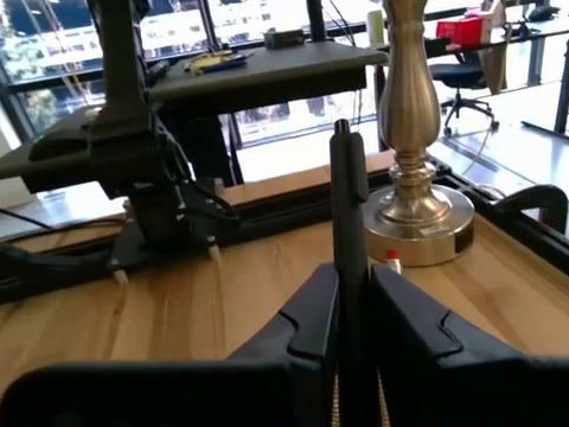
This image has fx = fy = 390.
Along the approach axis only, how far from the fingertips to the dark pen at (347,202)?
11mm.
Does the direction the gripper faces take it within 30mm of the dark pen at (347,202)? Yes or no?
yes
